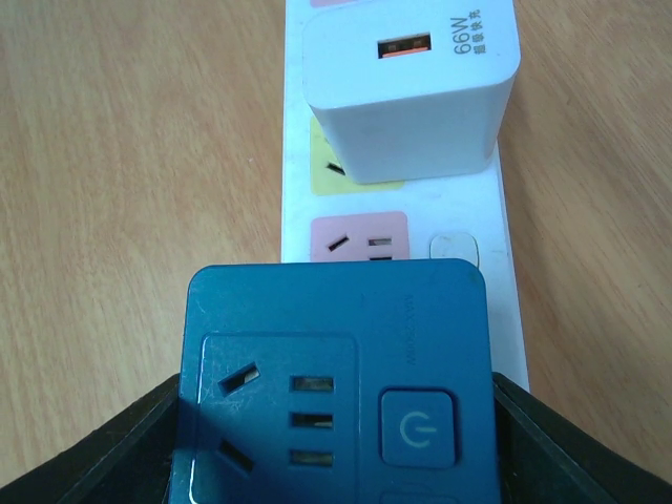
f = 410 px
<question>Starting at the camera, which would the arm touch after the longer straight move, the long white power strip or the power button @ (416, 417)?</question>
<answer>the long white power strip</answer>
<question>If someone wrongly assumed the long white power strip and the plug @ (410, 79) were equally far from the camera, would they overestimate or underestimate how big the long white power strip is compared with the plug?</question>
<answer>underestimate</answer>
